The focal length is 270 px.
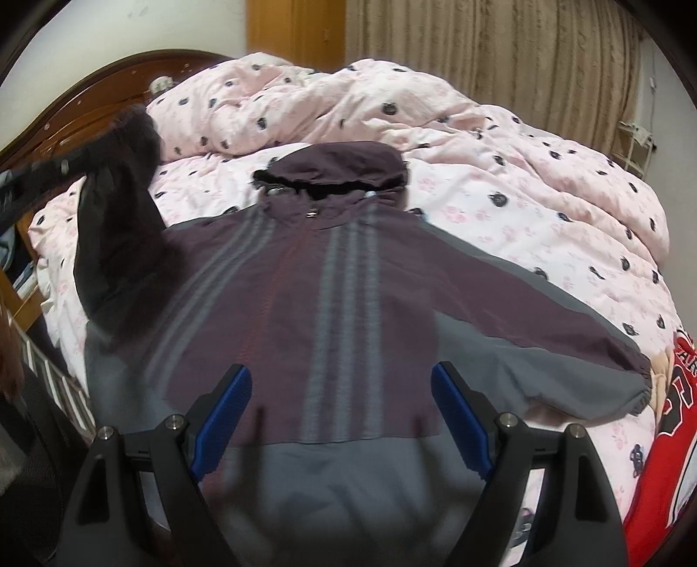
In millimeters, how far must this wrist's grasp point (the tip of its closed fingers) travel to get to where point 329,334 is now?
55

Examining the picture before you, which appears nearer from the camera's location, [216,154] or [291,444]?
[291,444]

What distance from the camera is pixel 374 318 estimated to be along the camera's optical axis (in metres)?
0.19

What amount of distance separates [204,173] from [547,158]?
74.0 cm

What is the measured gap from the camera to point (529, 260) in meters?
0.28

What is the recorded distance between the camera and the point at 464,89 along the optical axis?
1.34 m

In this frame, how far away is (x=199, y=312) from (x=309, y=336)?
0.09 m

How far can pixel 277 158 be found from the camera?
0.50 metres

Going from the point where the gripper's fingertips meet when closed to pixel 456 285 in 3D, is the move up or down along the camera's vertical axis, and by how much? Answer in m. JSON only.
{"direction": "up", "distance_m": 0.043}

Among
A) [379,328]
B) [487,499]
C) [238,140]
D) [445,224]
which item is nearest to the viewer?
[487,499]

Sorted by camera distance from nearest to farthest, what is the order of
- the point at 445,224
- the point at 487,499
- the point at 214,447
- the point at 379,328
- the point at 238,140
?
the point at 487,499 → the point at 214,447 → the point at 379,328 → the point at 445,224 → the point at 238,140

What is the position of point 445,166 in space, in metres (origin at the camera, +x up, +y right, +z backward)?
(0.202, 0.167, -0.372)

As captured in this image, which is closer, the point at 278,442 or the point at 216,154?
the point at 278,442

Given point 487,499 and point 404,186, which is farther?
point 404,186

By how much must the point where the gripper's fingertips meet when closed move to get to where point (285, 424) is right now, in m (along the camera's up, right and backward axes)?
(-0.037, -0.032, -0.006)

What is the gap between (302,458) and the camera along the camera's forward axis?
12.2 centimetres

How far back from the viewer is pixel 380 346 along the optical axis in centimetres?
17.9

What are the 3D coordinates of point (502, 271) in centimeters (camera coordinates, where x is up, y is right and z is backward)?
(2.2, 16.2, -23.4)

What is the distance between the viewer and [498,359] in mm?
154

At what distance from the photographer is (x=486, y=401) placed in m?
0.08

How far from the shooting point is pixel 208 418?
74 mm

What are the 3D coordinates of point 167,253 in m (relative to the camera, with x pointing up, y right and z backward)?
(0.044, -0.192, -0.248)

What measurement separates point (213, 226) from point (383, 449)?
28.4 centimetres

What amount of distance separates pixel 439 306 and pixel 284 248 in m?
0.15

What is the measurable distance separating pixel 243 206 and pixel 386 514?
37.9 centimetres

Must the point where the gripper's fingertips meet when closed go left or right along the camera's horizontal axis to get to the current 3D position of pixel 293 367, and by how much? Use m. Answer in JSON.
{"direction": "left", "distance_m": 0.031}
